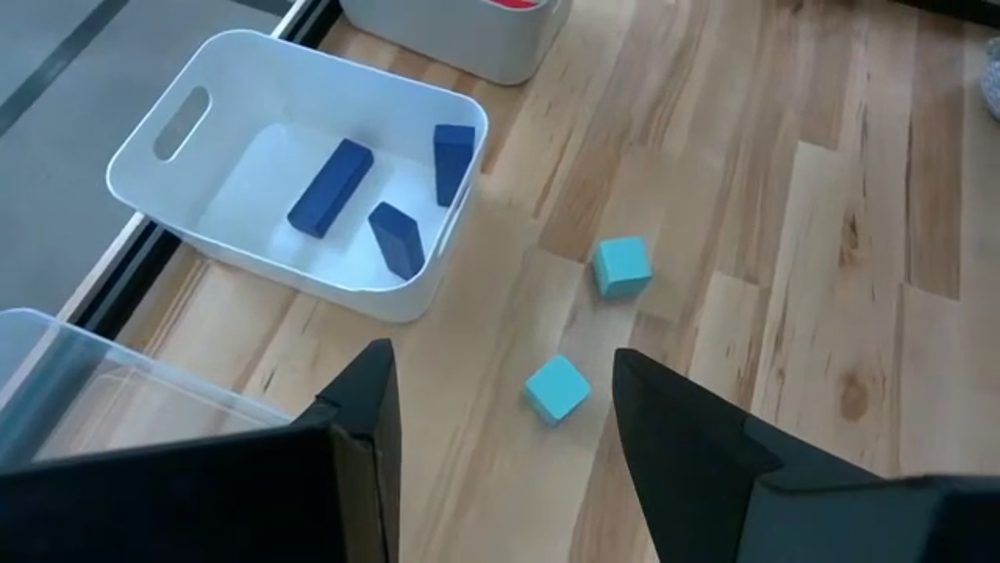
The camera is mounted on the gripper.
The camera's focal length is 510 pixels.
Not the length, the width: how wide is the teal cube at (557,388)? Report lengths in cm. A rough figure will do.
Somewhere near 3 centimetres.

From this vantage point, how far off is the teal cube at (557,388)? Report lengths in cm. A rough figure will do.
Around 30 centimetres.

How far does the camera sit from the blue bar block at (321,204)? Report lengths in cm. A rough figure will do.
35 centimetres.

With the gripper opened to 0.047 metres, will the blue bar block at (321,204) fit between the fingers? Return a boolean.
true

